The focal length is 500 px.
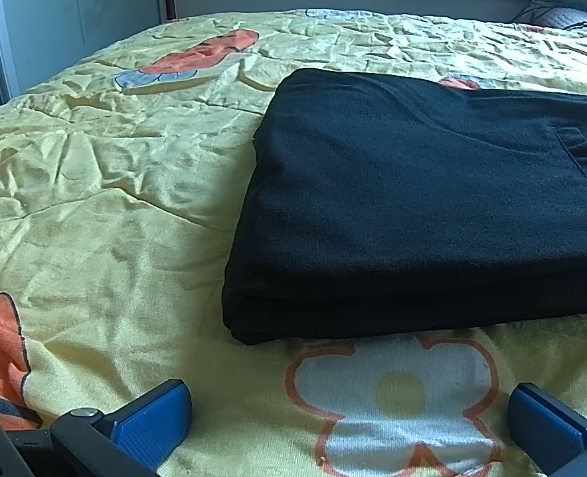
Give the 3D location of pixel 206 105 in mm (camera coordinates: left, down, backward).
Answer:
(68, -101, -365)

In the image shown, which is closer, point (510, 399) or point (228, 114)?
point (510, 399)

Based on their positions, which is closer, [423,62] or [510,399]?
[510,399]

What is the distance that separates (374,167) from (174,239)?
9.4cm

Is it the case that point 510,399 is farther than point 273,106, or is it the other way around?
point 273,106

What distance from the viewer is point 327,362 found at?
15.5cm

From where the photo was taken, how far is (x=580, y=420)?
0.305 feet

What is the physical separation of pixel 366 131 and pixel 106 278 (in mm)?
140

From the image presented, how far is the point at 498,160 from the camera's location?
0.228m

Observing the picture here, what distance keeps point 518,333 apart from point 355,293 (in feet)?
0.201

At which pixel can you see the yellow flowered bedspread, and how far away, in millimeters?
[49,198], 264 millimeters

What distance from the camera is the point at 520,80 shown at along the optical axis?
16.17 inches

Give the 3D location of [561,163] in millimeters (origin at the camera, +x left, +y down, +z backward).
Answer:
(-134, -40, -223)

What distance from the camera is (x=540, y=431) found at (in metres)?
0.106

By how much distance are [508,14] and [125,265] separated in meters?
1.458

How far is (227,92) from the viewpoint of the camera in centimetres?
38.9

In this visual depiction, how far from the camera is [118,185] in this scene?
10.67 inches

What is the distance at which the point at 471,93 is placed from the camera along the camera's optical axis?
0.303 meters
